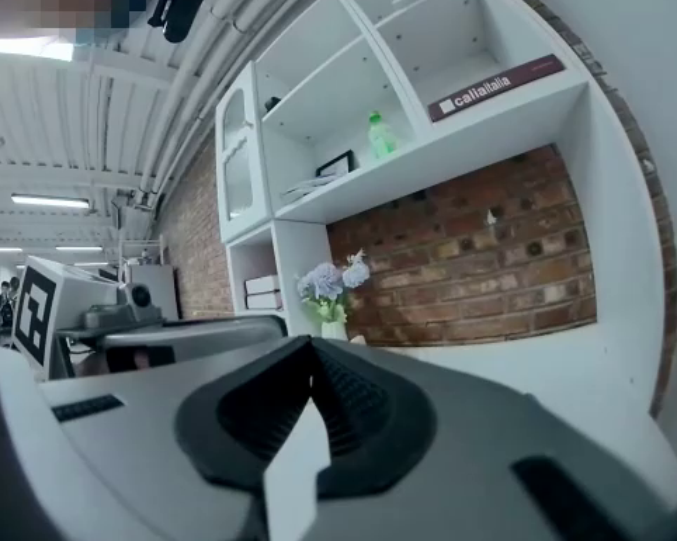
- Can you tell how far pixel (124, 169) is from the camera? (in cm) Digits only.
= 180.3
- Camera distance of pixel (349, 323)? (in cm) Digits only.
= 80.5
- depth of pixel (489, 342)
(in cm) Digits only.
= 53.7
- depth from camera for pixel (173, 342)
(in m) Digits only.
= 0.091
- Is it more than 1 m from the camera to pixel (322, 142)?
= Nope
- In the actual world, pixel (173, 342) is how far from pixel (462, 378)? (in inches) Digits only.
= 5.1
